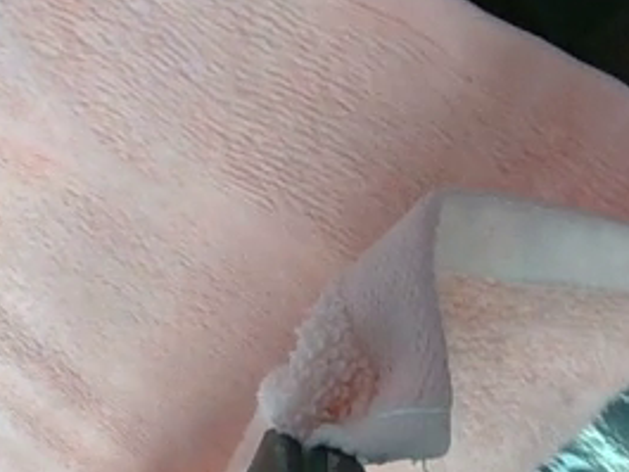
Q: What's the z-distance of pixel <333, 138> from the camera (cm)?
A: about 22.0 centimeters
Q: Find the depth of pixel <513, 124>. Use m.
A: about 0.202 meters
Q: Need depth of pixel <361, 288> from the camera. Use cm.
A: about 14.6 centimeters
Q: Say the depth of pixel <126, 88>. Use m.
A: about 0.239 meters
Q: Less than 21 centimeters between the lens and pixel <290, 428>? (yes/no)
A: yes
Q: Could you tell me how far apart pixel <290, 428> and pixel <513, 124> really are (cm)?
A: about 9.4 centimeters
